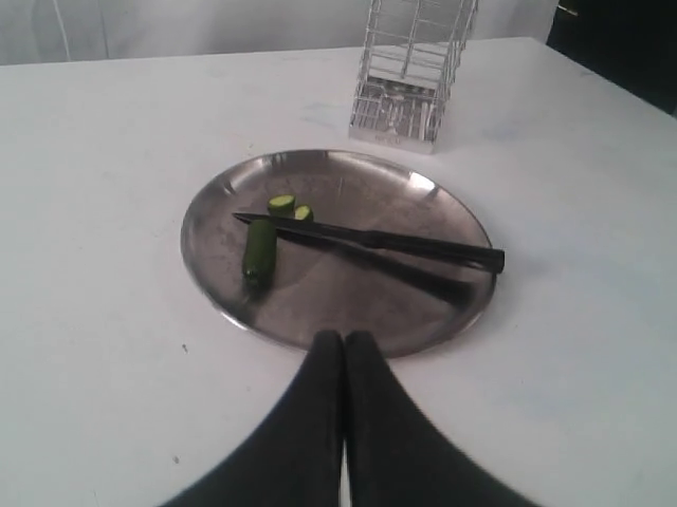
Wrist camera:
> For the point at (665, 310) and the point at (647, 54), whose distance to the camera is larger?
the point at (647, 54)
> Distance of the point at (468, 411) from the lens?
336 mm
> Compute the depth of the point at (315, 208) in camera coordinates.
477 mm
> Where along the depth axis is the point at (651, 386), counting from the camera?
373 mm
